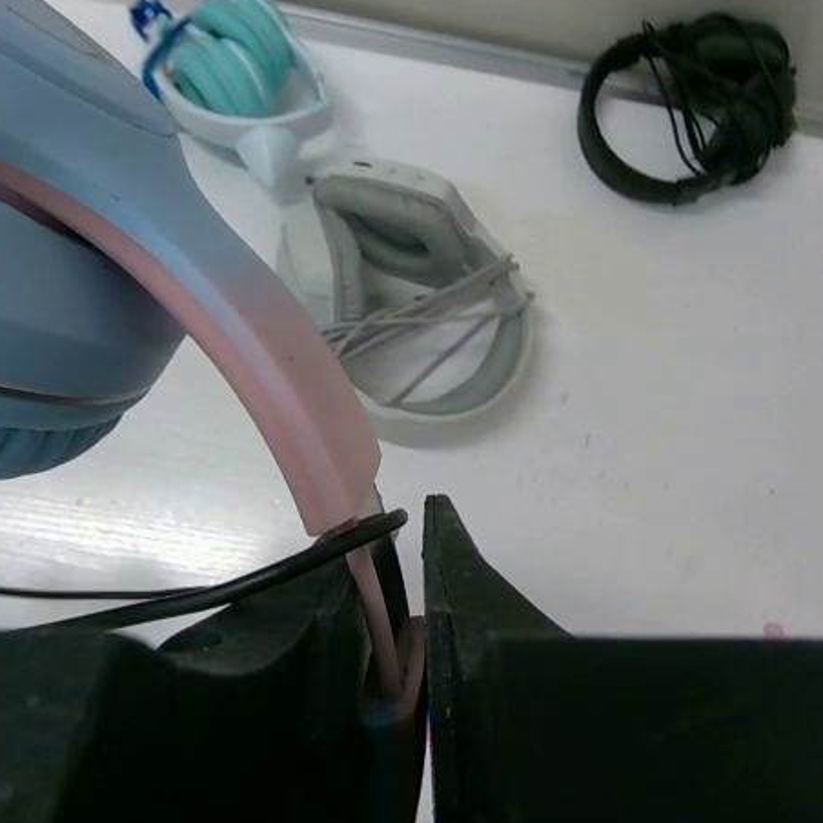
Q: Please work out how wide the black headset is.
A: roughly 6.9 inches
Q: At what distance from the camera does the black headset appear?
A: roughly 23.1 inches
